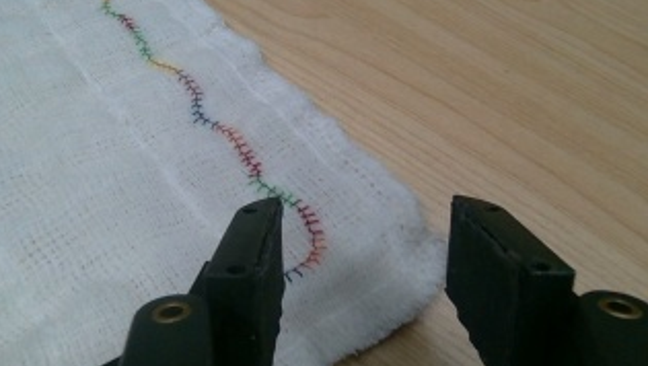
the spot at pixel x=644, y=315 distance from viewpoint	62 mm
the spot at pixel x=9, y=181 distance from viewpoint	127 mm
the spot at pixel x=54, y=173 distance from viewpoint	138 mm
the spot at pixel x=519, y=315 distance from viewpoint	68 mm
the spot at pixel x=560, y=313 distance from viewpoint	67 mm
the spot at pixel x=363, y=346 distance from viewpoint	115 mm
